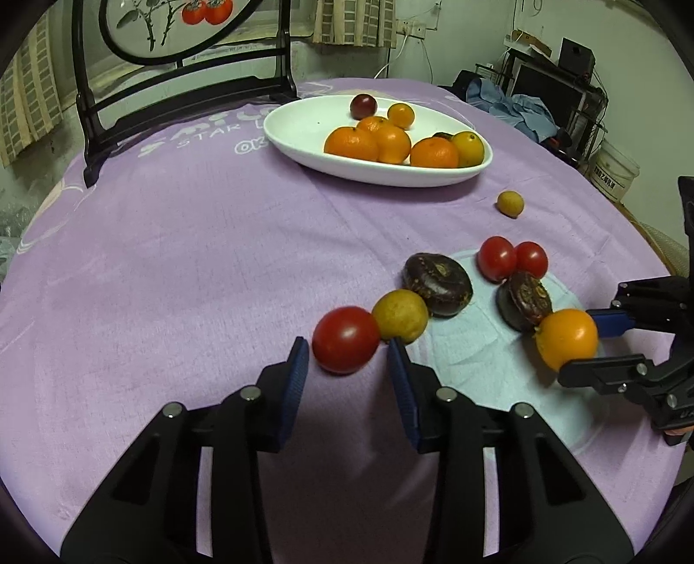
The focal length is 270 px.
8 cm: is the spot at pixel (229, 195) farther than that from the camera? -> yes
